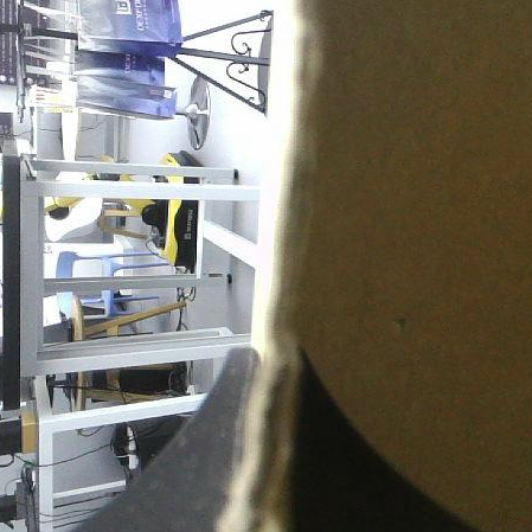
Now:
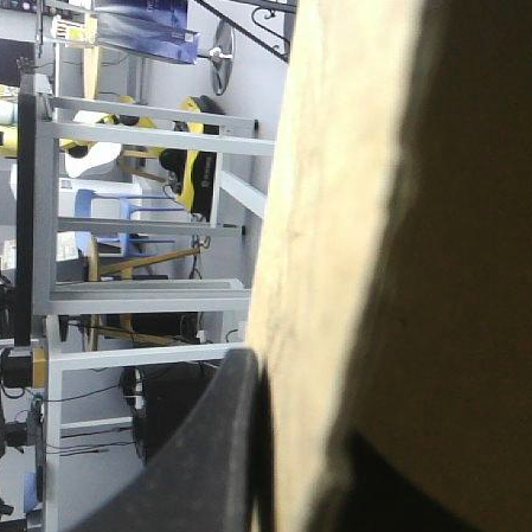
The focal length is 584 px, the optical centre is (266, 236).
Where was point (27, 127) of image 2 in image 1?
[12, 187]
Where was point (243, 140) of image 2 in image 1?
[224, 187]
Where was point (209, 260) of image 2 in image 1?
[195, 312]
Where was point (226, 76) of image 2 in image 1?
[204, 131]
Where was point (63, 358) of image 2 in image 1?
[53, 419]
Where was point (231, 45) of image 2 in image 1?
[207, 101]
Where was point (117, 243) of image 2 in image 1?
[101, 303]
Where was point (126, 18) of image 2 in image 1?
[105, 79]
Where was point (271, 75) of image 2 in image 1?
[248, 125]
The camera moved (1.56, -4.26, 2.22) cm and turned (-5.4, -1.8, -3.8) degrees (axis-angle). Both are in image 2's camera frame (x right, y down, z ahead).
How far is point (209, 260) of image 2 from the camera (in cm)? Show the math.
Same point in image 1: (195, 312)
Lens distortion: small
With the camera's turn undone = (195, 312) rotated by (5.4, 1.8, 3.8) degrees = (211, 252)
Shift in y = 252 − 260 = -8 px, too small to triangulate
Depth ≈ 397.8 cm
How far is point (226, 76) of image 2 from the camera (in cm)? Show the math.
Same point in image 1: (204, 131)
Lens distortion: small
With the camera's turn undone = (204, 131) rotated by (5.4, 1.8, 3.8) degrees = (230, 70)
Shift in y = 70 − 76 = -6 px, too small to triangulate
Depth ≈ 374.6 cm
